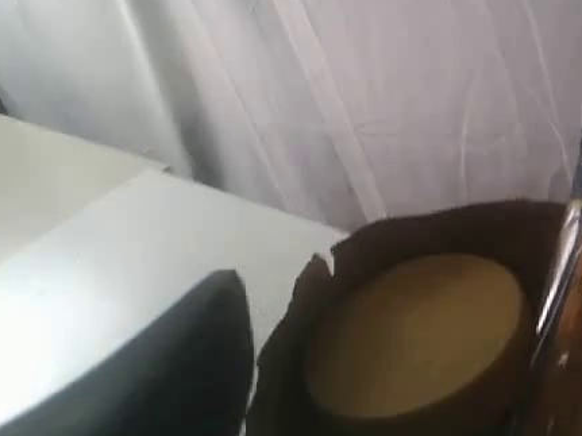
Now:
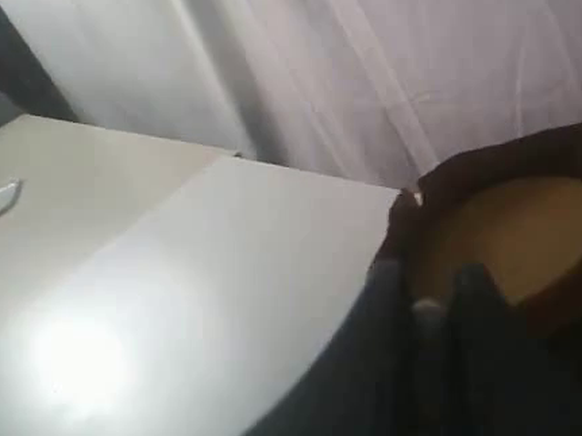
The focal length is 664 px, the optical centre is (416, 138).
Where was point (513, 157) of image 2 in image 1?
[436, 227]
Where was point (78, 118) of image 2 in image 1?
[8, 109]
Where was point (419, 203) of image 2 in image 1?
[330, 274]
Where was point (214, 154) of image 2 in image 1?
[140, 166]
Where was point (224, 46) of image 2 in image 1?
[168, 51]
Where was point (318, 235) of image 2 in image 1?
[242, 263]
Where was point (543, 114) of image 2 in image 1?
[486, 158]
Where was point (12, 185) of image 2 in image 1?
out of view
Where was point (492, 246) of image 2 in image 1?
[400, 331]
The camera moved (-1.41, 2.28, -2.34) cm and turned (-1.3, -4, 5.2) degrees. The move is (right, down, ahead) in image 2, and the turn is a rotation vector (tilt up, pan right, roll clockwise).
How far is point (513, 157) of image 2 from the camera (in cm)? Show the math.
Same point in image 1: (436, 227)
Lens distortion: small
Corrected for the turn = (436, 227) rotated by (1.3, 4, -5.2) degrees = (490, 208)
Disparity in y = 208 − 157 = 51 px
Pixels from centre = 208 − 138 = 70 px
Depth = (focal length × move down − pixels from centre × move ahead) / disparity = (664 × 2.28 − 70 × (-2.34)) / 51 = (1513.92 − (-163.8)) / 51 = 1677.72 / 51 = 32.9 cm
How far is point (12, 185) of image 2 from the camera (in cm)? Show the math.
Same point in image 1: out of view, so can't triangulate
Estimated depth ≈ 147.0 cm
